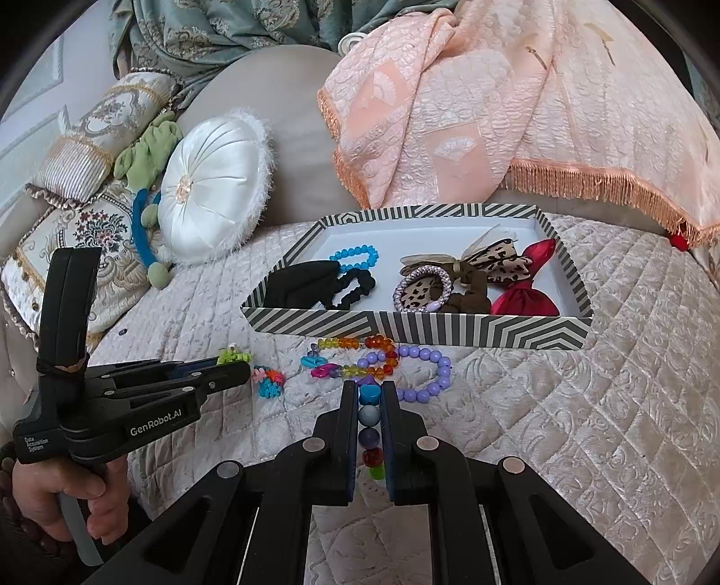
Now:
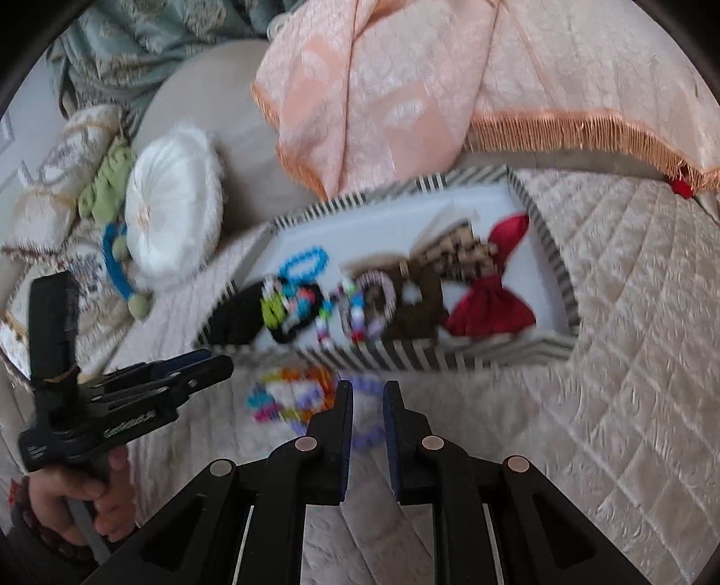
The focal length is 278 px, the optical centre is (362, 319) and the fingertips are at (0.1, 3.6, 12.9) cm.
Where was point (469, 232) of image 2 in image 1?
[511, 246]
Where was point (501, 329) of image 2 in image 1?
[534, 315]
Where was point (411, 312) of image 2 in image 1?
[461, 298]
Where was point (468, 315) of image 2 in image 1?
[507, 305]
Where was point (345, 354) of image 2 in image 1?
[401, 325]
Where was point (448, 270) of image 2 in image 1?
[491, 273]
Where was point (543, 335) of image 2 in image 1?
[567, 319]
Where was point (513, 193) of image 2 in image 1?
[539, 227]
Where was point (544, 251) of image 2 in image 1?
[563, 271]
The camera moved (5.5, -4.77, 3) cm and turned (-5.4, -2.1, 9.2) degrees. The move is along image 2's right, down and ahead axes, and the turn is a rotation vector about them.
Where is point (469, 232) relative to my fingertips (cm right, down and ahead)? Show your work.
In image 1: (511, 246)
Lens distortion: too large to triangulate
Depth ≈ 17.9 cm
Right of the camera ≈ 7.6 cm
Down from the camera ≈ -6.2 cm
From the fingertips = (right, down, depth) − fingertips = (7.6, -6.2, 17.9) − (0.1, 3.6, 12.9) = (7.5, -9.8, 5.0) cm
Between the fingers? no
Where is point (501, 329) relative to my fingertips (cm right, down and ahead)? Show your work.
In image 1: (534, 315)
Lens distortion: too large to triangulate
Depth ≈ 14.8 cm
Right of the camera ≈ 8.1 cm
Down from the camera ≈ 0.5 cm
From the fingertips = (right, down, depth) − fingertips = (8.1, 0.5, 14.8) − (0.1, 3.6, 12.9) = (8.0, -3.1, 1.9) cm
Between the fingers? no
